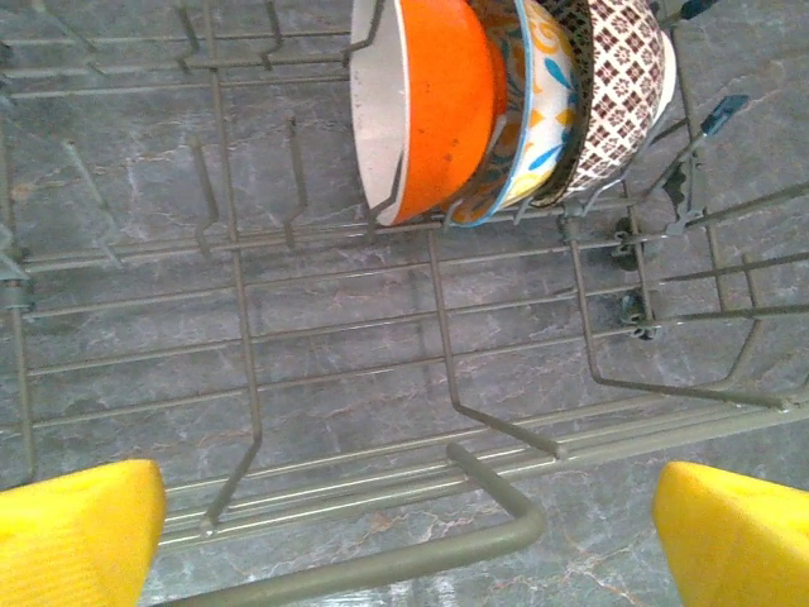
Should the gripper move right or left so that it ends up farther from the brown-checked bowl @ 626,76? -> left
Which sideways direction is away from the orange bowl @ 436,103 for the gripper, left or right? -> left
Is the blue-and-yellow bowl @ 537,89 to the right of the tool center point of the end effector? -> yep
